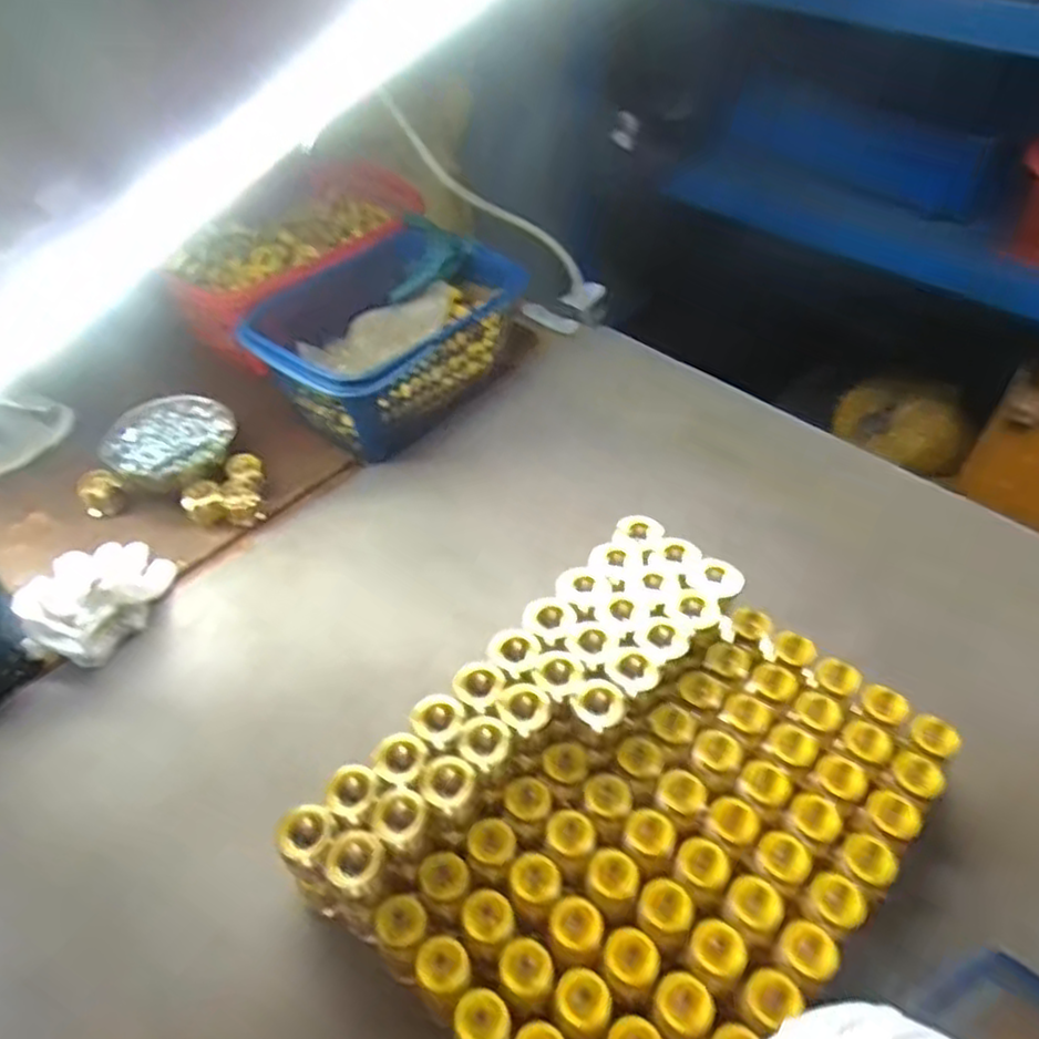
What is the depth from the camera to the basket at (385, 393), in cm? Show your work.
Edges: (308, 421), (500, 253)
Physical span parallel to the image plane ≈ 25.1 cm
Span in the image = √((500 − 308)² + (421 − 253)²) = 255 px
Focal length ≈ 810 px
Distance from the camera = focal length × physical span ÷ span in the image = 810 × 25.1 ÷ 255 = 79.7 cm
